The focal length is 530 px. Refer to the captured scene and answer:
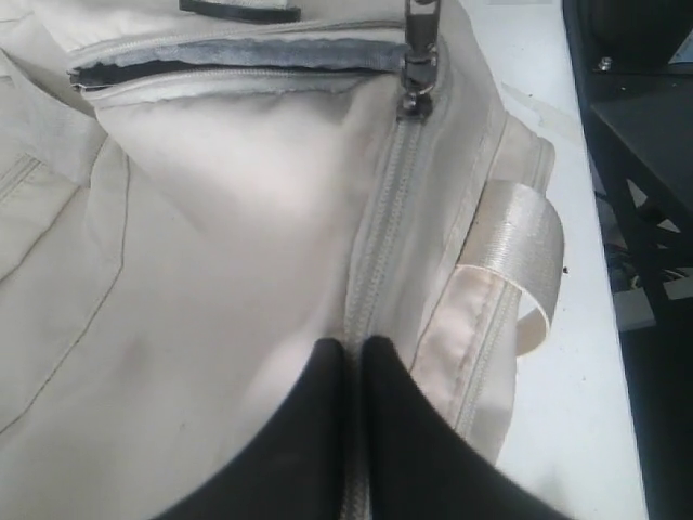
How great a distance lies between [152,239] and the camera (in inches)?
11.56

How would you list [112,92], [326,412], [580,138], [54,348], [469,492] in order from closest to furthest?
[469,492]
[326,412]
[112,92]
[54,348]
[580,138]

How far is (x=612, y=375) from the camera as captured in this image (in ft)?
0.963

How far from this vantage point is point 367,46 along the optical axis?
19.0 cm

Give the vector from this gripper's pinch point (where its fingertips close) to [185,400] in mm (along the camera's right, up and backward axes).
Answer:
(-80, -49, -144)

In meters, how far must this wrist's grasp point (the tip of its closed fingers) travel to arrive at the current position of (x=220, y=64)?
0.140

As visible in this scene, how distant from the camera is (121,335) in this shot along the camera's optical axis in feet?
0.931

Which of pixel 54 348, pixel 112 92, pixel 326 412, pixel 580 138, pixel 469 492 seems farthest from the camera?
pixel 580 138

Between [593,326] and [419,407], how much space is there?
0.839 ft

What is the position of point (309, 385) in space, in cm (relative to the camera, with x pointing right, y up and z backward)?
(-0.6, -2.6, -9.4)

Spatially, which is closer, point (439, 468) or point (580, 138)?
point (439, 468)

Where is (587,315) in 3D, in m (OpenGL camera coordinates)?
(0.139, -0.046, -0.309)

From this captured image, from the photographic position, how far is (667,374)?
0.460 meters

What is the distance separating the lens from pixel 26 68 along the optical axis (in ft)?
0.962

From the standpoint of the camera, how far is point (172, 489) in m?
0.252

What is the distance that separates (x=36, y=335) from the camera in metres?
0.285

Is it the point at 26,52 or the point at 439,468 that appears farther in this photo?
the point at 26,52

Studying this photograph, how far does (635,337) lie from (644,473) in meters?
0.250

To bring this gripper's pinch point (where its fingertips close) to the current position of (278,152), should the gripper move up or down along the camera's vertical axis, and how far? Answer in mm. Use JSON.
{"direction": "up", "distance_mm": 63}

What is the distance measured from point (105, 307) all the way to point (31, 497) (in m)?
0.095

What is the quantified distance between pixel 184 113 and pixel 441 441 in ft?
0.588

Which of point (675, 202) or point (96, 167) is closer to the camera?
point (96, 167)

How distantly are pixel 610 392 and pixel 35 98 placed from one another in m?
0.345

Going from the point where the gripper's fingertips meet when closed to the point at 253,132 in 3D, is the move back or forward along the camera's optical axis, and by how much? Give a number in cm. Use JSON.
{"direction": "forward", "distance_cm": 8.6}

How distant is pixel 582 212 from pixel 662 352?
0.224 m

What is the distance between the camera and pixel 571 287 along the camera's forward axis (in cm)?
31.7

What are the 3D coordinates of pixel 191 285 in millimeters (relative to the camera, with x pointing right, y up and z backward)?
(-80, -26, -278)
